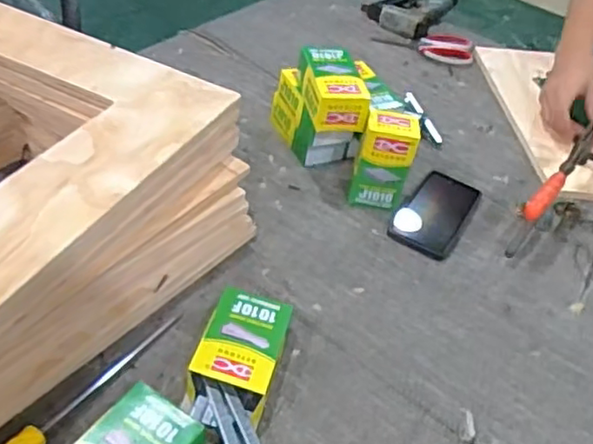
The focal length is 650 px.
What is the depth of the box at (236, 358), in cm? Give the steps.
Edge pixels: (227, 287), (190, 410)
Real span parallel to the image plane: about 12.4 cm
Apparent span = sqrt((227 - 190)^2 + (410 - 287)^2) = 128 px
Distance = focal length * real span / apparent span = 650 * 12.4 / 128 = 63.0 cm
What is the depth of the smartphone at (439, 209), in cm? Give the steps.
Edge pixels: (453, 178), (413, 249)
Real span parallel to the image plane: about 10.7 cm
Apparent span = sqrt((453 - 413)^2 + (249 - 178)^2) = 81 px
Distance = focal length * real span / apparent span = 650 * 10.7 / 81 = 85.9 cm
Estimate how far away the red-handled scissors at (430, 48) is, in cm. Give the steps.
Edge pixels: (372, 38), (473, 60)
Real span parallel to the image plane: about 19.2 cm
Apparent span = sqrt((473 - 372)^2 + (60 - 38)^2) = 103 px
Distance = focal length * real span / apparent span = 650 * 19.2 / 103 = 121.2 cm
